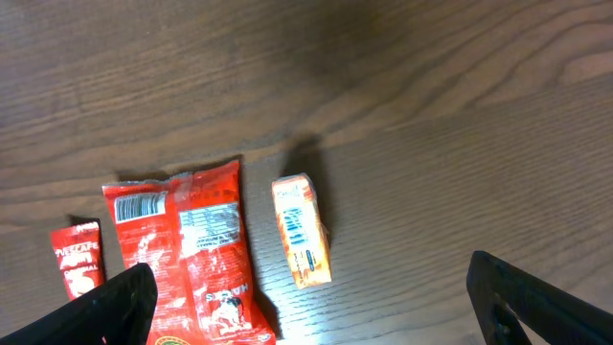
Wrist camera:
For a person standing opposite the camera and facing it, which side of the red pouch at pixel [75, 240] is the packet at pixel [299, 223] on from their point of view, right or left? -> left
Which side of the frame, right or left, would you cut away to lose the red pouch while keeping the packet at pixel [299, 223]? -> left
